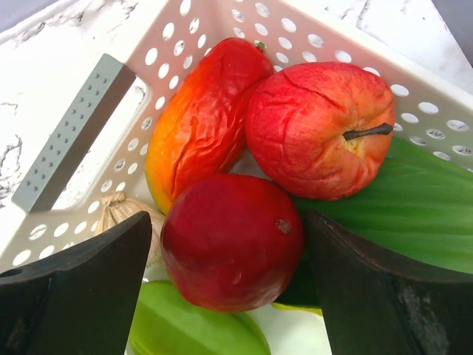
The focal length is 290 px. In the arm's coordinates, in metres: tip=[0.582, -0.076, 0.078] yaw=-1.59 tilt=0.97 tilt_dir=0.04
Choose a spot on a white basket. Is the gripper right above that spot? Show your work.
White basket: at (298, 32)
Where the gripper would land: (226, 217)
Gap right in the image ≈ 0.037 m
Gap up in the image ≈ 0.085 m
Image right, in the arm's axes = (cos(yaw), sin(yaw)) = (cos(-1.59), sin(-1.59)) = (-0.019, -1.000)
Image up, in the arm's axes = (-sin(yaw), cos(yaw)) = (1.000, -0.019)
Move = gap right × image right + gap up × image up = 0.037 × (-0.019, -1.000) + 0.085 × (1.000, -0.019) = (0.084, -0.039) m
Target = tip + move = (0.582, -0.076) + (0.084, -0.039) = (0.666, -0.115) m
Length of the move = √(0.084² + (-0.039)²) = 0.093 m
Lined up (within 0.02 m)? 0.093 ≥ 0.02, so no
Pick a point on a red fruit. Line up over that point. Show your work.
Red fruit: at (232, 238)
Where the gripper would land: (226, 217)
Gap right in the image ≈ 0.007 m
Gap up in the image ≈ -0.008 m
Image right, in the arm's axes = (cos(yaw), sin(yaw)) = (cos(-1.59), sin(-1.59)) = (-0.019, -1.000)
Image up, in the arm's axes = (-sin(yaw), cos(yaw)) = (1.000, -0.019)
Move = gap right × image right + gap up × image up = 0.007 × (-0.019, -1.000) + (-0.008) × (1.000, -0.019) = (-0.008, -0.007) m
Target = tip + move = (0.582, -0.076) + (-0.008, -0.007) = (0.574, -0.083) m
Length of the move = √((-0.008)² + (-0.007)²) = 0.011 m
Lined up before moving (within 0.02 m)? 0.011 < 0.02, so yes
